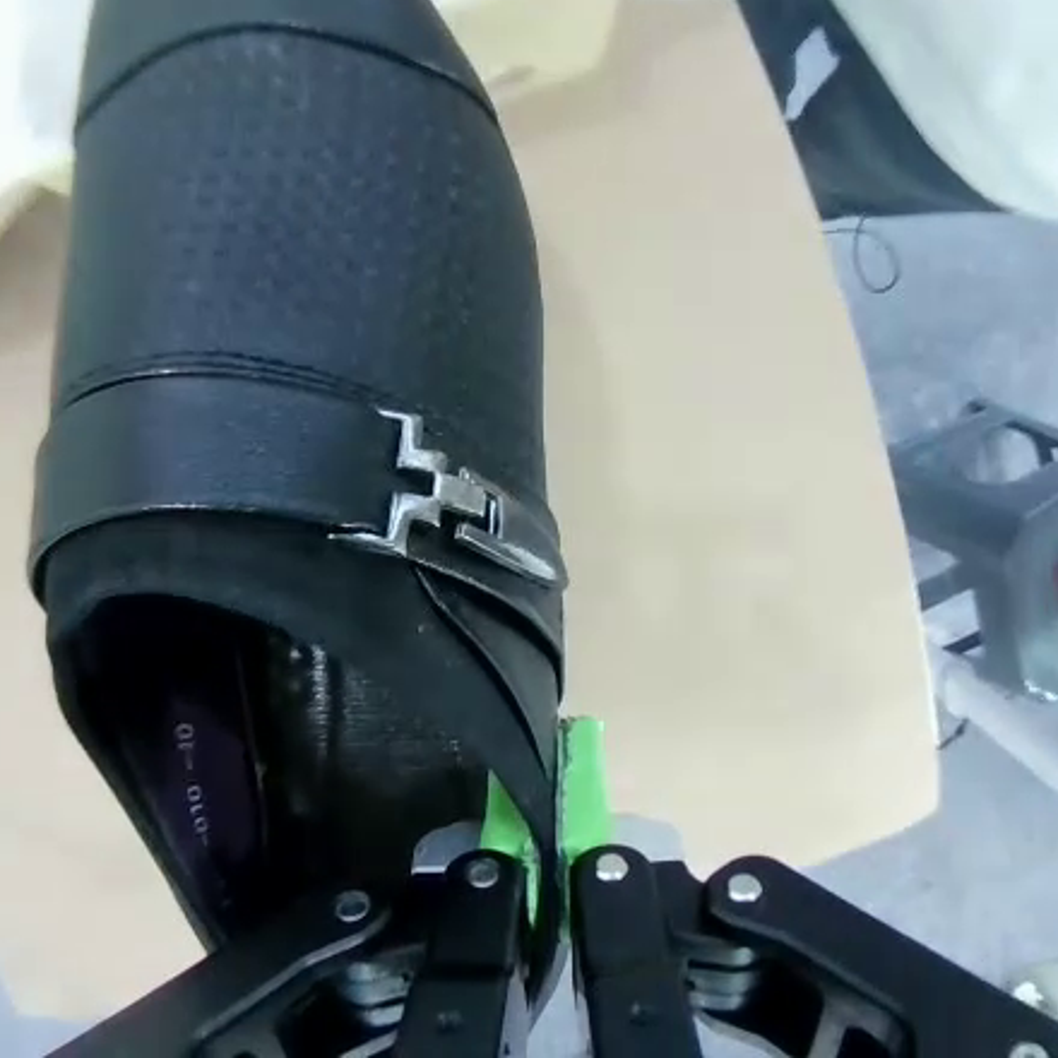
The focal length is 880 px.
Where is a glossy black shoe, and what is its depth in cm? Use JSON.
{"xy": [301, 575], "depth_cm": 10.6}
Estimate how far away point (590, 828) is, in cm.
11.2
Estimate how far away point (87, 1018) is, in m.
0.461
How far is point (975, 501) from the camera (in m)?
0.927
